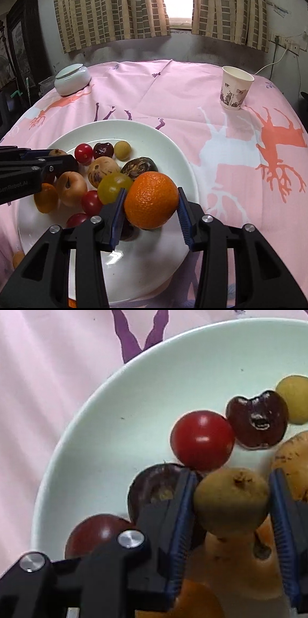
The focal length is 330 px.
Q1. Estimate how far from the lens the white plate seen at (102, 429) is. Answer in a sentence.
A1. From the look of it, the white plate seen at (102, 429) is 16.6 centimetres from the camera.

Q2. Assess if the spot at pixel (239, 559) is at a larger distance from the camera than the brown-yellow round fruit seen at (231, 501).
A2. yep

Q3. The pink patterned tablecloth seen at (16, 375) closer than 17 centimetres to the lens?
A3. nope

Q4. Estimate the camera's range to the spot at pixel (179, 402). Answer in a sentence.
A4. Relative to the camera, the spot at pixel (179, 402) sits at a depth of 17.8 centimetres.

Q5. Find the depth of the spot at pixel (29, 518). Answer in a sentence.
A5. The spot at pixel (29, 518) appears at a camera distance of 18.3 centimetres.

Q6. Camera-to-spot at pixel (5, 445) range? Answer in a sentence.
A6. The spot at pixel (5, 445) lies at roughly 19.8 centimetres from the camera.

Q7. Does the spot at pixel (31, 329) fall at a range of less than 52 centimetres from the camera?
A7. yep

